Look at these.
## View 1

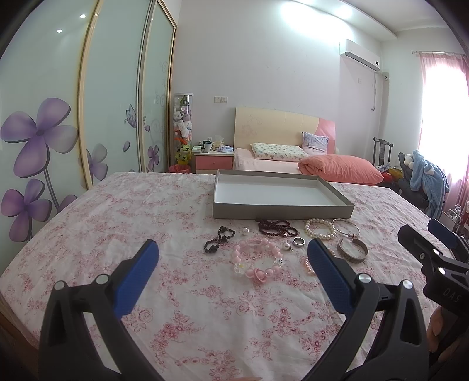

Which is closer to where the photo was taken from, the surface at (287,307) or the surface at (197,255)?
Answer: surface at (287,307)
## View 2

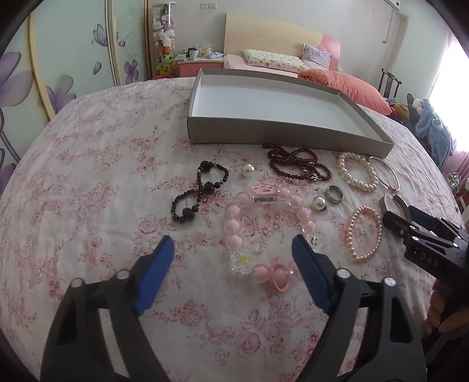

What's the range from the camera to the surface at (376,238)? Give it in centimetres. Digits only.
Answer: 14.1
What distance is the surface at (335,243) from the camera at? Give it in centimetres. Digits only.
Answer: 13.7
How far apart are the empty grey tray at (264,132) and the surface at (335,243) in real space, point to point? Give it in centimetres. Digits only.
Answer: 13.4
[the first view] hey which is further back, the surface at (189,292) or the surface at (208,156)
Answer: surface at (208,156)
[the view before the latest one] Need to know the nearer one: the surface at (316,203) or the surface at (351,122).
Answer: surface at (316,203)
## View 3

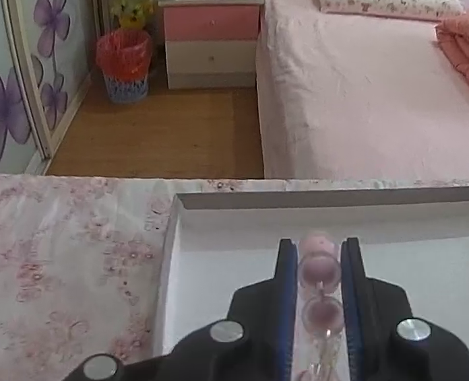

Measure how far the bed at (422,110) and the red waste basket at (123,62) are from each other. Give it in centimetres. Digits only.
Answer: 127.6
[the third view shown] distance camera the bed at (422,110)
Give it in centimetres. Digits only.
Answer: 100.5
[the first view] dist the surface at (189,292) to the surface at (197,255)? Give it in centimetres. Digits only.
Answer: 6.9
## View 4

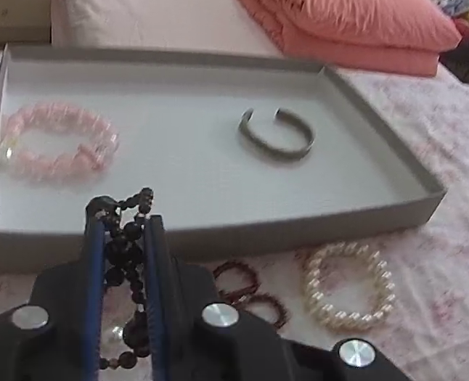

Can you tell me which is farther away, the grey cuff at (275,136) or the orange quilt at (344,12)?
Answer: orange quilt
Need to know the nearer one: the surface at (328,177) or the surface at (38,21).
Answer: surface at (328,177)
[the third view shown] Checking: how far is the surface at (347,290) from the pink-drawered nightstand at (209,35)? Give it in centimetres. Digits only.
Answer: 181.8
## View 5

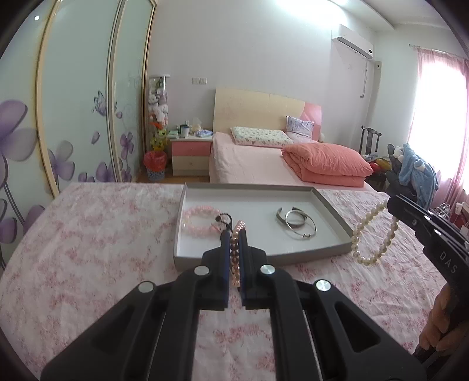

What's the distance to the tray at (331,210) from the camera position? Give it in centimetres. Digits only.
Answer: 36.8
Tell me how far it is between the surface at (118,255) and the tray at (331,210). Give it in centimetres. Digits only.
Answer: 43.5
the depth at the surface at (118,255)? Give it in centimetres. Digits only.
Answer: 23.4
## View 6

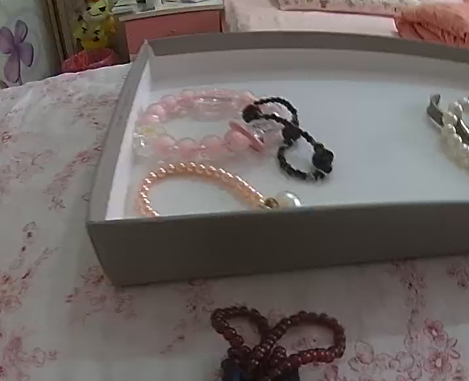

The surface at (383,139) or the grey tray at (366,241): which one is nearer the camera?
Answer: grey tray at (366,241)
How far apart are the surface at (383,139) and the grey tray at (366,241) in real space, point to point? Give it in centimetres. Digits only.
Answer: 10.8
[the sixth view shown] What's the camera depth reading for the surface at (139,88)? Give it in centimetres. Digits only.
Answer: 25.1
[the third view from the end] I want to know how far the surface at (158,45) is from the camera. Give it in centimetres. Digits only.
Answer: 113.7
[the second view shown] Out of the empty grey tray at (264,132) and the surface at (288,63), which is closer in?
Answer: empty grey tray at (264,132)
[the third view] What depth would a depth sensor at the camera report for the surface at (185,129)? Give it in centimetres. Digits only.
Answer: 170.4
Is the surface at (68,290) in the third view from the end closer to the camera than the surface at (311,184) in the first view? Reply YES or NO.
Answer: YES
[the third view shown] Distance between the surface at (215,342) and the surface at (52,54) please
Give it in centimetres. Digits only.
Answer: 173.4
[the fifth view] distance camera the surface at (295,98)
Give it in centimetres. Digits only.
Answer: 209.0
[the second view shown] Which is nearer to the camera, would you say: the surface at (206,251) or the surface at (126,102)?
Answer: surface at (206,251)
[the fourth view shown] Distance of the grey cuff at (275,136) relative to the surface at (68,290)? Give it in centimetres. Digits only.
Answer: 31.5
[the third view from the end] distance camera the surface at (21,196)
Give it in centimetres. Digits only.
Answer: 25.4
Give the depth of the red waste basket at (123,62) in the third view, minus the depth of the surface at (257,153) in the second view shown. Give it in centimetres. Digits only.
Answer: 152.8
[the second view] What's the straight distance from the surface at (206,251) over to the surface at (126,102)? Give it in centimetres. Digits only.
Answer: 30.2
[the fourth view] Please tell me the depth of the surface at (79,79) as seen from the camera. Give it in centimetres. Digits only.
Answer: 35.7
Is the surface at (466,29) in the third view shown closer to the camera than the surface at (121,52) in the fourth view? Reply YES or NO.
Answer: NO
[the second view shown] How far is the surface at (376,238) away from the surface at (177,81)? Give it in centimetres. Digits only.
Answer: 42.8
